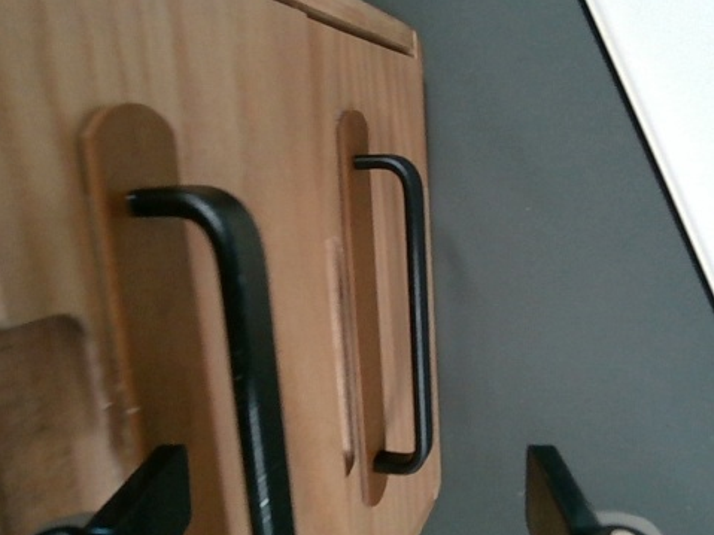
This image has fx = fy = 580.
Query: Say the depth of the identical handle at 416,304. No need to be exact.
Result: 11 inches.
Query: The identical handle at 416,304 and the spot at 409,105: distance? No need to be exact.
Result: 6 inches.
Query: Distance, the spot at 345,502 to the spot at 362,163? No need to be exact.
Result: 6 inches.
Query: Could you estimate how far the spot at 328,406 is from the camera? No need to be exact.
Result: 10 inches.
